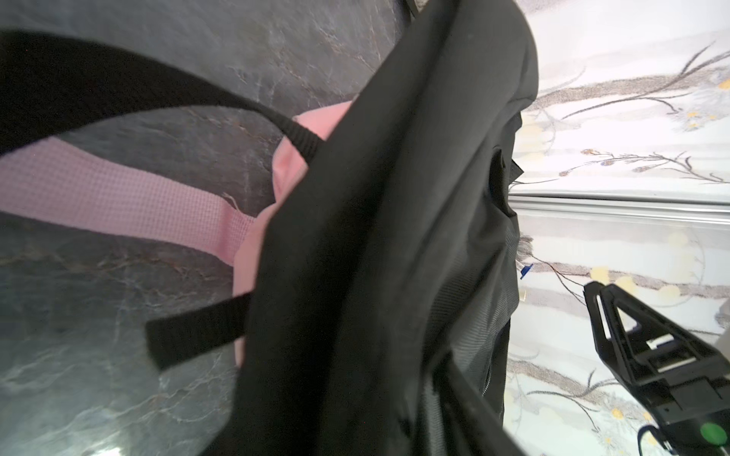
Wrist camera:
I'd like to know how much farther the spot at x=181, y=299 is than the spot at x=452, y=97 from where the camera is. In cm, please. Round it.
about 4cm
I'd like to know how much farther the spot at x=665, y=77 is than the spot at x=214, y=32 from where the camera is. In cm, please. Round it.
about 21cm
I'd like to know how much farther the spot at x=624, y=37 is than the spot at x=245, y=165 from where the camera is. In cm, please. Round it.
about 16cm
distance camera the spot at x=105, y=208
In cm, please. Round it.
about 9cm
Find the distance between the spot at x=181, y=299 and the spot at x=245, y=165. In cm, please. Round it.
about 6cm
